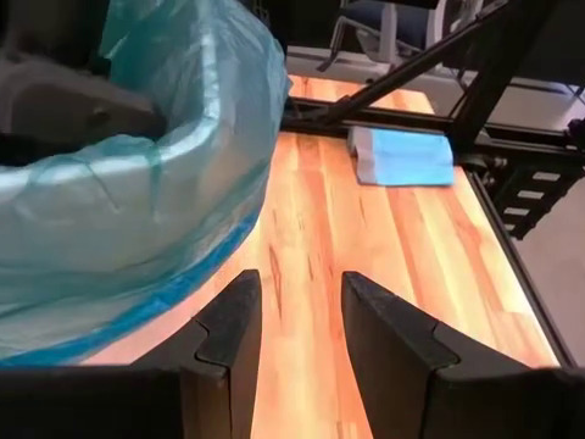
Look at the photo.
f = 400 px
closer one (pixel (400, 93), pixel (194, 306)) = Pixel (194, 306)
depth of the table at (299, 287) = 16.9 in
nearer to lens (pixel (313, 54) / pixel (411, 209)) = Pixel (411, 209)
